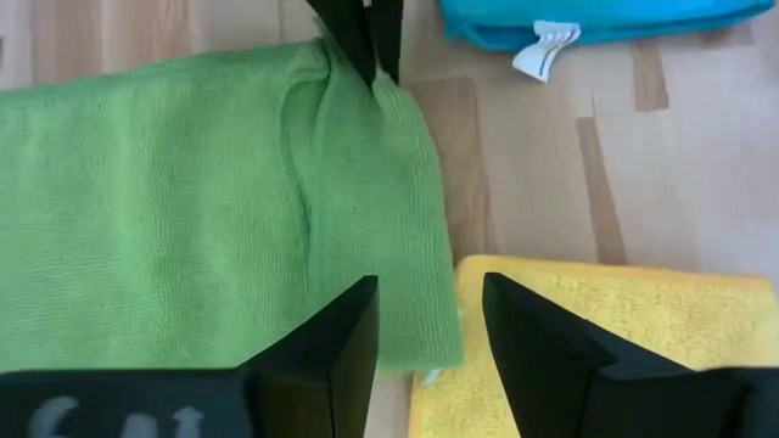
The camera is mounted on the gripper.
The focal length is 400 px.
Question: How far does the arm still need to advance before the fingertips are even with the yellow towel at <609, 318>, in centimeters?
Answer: About 4.6 cm

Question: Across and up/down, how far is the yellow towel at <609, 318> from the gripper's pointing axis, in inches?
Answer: 3.2 in to the right, 1.5 in down

